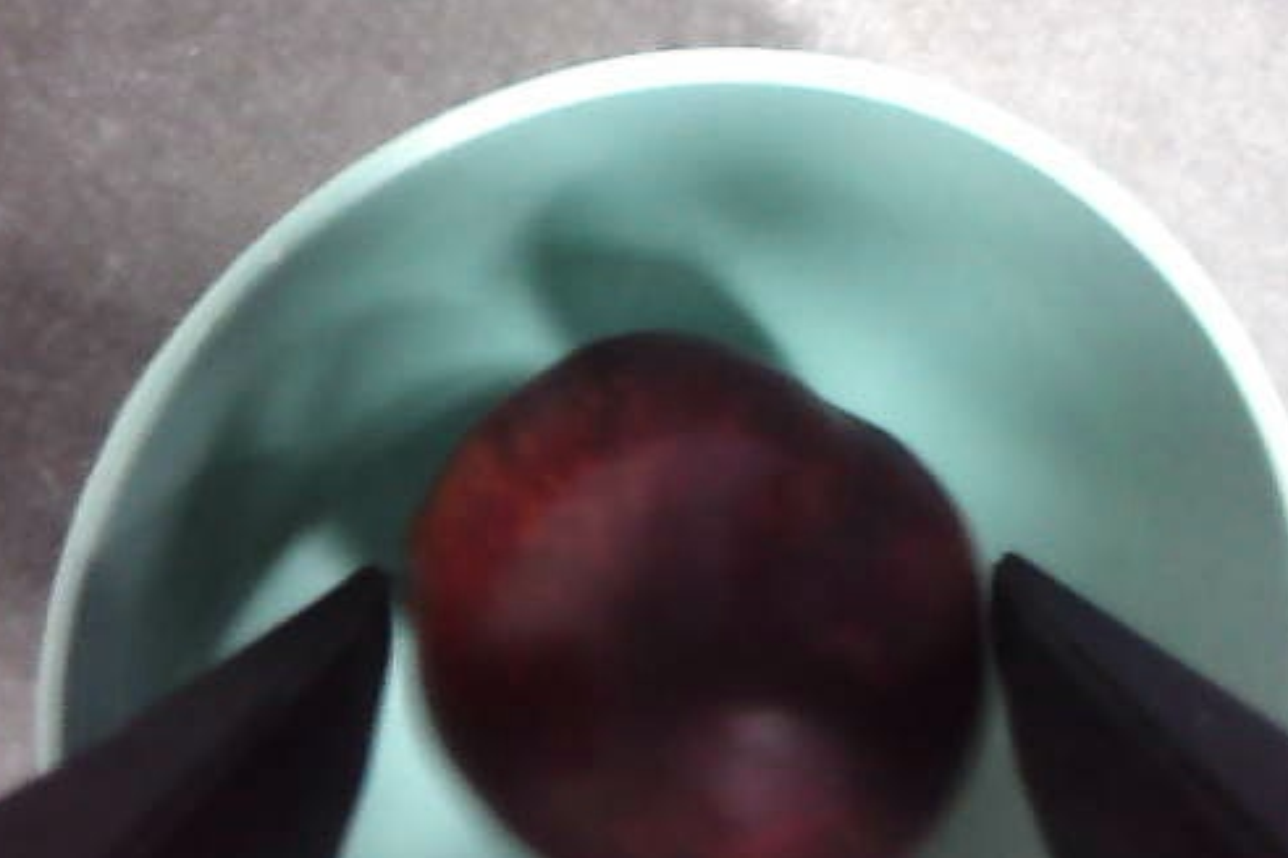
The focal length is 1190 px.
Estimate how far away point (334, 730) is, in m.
0.105
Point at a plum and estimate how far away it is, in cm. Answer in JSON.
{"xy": [701, 665], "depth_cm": 9.5}
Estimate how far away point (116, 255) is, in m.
0.153
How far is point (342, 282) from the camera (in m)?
0.115
